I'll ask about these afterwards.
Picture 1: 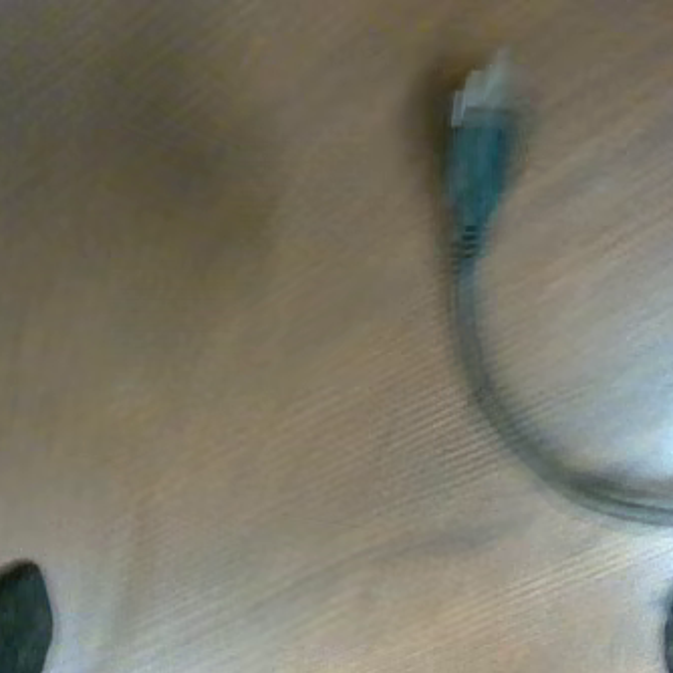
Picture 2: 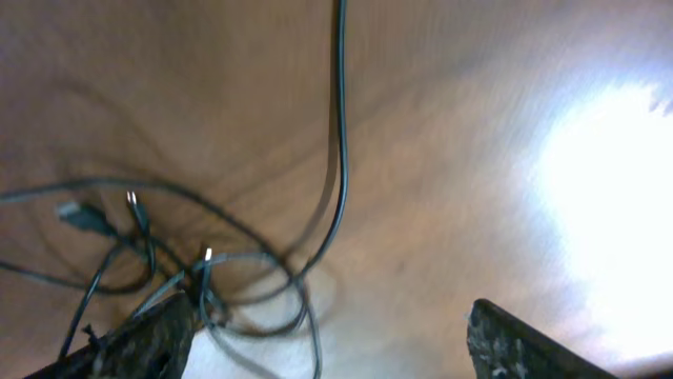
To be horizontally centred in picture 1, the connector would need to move left.
